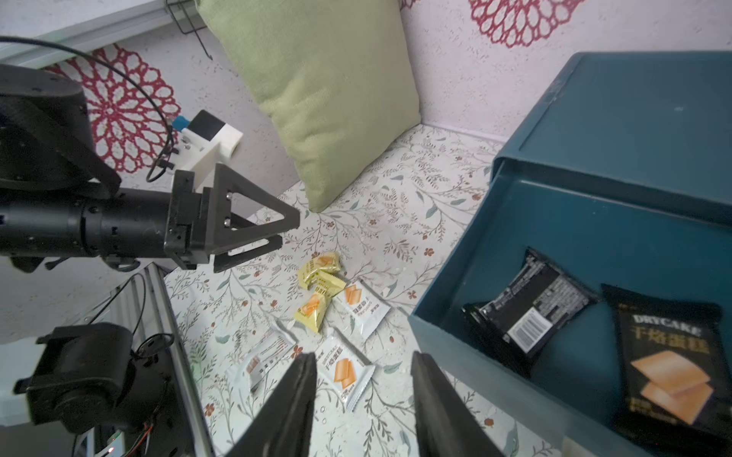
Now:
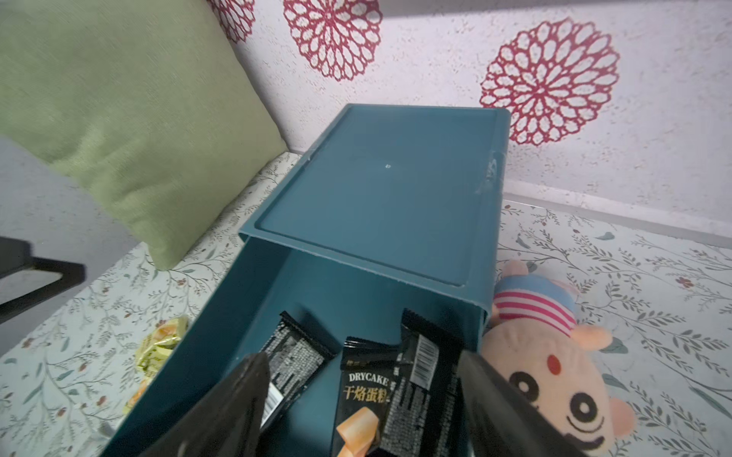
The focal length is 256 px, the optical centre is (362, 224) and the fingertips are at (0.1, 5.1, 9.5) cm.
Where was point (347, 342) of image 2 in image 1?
[605, 289]
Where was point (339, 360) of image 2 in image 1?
[604, 304]
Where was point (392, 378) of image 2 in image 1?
[709, 330]
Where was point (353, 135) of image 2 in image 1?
[598, 80]
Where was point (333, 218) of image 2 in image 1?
[616, 150]
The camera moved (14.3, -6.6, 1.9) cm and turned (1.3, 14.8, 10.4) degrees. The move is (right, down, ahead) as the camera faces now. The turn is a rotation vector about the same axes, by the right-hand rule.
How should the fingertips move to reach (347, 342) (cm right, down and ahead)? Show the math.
In image 1: (605, 289)
Lens distortion: small
Without the rotation = (605, 289) rotated by (-1.3, -14.8, -10.4) degrees = (509, 251)
Shift in x = 509 − 347 = 162 px
Pixels from centre = 509 − 362 = 147 px
Depth = (focal length × move right − pixels from centre × move ahead) ÷ shift = (256 × 14.3 − 147 × 1.9) ÷ 162 = (3660.8 − 279.3) ÷ 162 = 3381.5 ÷ 162 = 20.9 cm
Right of the camera ≈ -1.3 cm
Down from the camera ≈ 9.0 cm
Offset = (right, down, depth) − fingertips = (-1.3, 9.0, 20.9) − (0.1, 5.1, 9.5) = (-1.4, 3.9, 11.4) cm
Between the fingers? no
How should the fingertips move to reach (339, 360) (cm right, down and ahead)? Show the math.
In image 1: (604, 304)
Lens distortion: small
Without the rotation = (604, 304) rotated by (-1.3, -14.8, -10.4) degrees = (511, 264)
Shift in x = 511 − 339 = 172 px
Pixels from centre = 511 − 362 = 149 px
Depth = (focal length × move right − pixels from centre × move ahead) ÷ shift = (256 × 14.3 − 149 × 1.9) ÷ 172 = (3660.8 − 283.1) ÷ 172 = 3377.7 ÷ 172 = 19.6 cm
Right of the camera ≈ -1.8 cm
Down from the camera ≈ 9.8 cm
Offset = (right, down, depth) − fingertips = (-1.8, 9.8, 19.6) − (0.1, 5.1, 9.5) = (-1.9, 4.7, 10.1) cm
Between the fingers? no
